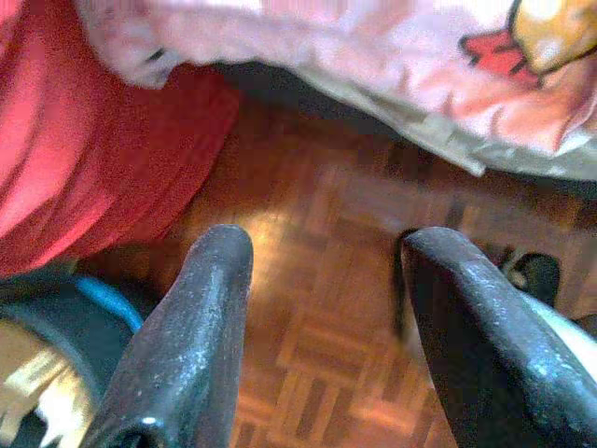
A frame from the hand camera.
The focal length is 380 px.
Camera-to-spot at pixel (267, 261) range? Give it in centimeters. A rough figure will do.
68 centimetres

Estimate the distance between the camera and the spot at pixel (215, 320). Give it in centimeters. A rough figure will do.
6 centimetres

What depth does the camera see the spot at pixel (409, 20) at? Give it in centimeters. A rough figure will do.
23 centimetres

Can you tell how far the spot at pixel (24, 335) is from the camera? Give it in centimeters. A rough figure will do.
54 centimetres

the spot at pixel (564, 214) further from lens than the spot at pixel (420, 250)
yep

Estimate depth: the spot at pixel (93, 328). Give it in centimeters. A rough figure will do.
48 centimetres

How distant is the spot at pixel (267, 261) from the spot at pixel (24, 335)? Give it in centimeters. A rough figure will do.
38 centimetres

